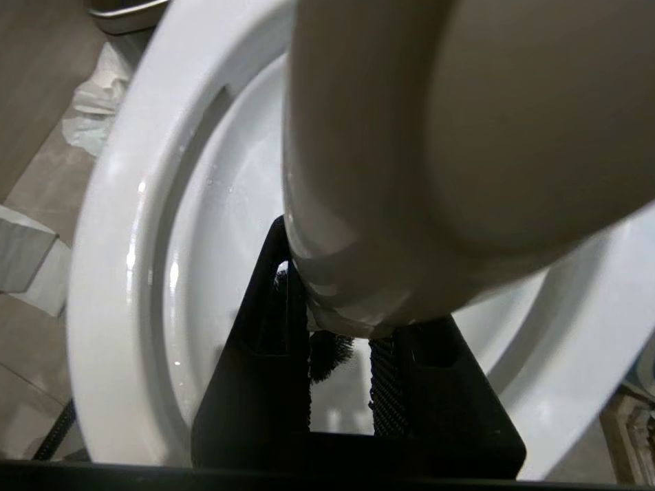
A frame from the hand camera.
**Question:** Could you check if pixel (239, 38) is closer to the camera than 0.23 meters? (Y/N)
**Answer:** N.

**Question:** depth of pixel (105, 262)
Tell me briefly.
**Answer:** Maybe 0.260 meters.

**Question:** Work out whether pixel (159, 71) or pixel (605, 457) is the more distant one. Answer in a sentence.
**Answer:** Pixel (605, 457) lies farther out.

